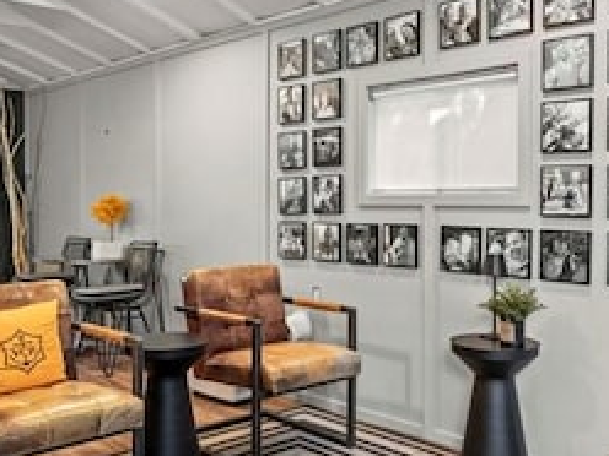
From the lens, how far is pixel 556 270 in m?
3.52

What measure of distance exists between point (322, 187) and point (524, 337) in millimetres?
1678

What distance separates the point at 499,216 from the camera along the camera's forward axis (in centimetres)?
375

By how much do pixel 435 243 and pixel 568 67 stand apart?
3.81ft

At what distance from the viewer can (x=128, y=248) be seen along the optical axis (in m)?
6.17

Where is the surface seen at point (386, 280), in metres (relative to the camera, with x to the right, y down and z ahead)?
(0.48, 0.31, 4.32)

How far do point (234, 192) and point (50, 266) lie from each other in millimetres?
2323

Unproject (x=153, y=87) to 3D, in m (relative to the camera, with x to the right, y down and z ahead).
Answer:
(-1.25, -1.17, 6.07)

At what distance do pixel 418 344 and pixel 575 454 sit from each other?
3.36ft

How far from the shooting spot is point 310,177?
472 centimetres

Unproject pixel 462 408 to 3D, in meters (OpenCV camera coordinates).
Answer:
(0.85, 0.96, 3.95)

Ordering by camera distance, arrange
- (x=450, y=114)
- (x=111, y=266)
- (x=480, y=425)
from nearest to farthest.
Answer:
(x=480, y=425)
(x=450, y=114)
(x=111, y=266)

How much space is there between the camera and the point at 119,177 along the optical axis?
21.6 ft

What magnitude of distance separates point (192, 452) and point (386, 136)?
2.12 metres

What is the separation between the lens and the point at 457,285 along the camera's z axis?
13.0 feet

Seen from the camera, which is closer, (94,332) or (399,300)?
(94,332)

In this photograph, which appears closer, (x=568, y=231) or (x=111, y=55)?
(x=568, y=231)

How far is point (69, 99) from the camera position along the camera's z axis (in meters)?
7.30

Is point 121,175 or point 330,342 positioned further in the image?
point 121,175

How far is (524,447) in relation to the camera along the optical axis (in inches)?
132

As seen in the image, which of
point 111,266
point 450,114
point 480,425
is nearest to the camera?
point 480,425

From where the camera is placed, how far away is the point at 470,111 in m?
3.96

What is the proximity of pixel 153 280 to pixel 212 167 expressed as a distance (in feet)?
3.78
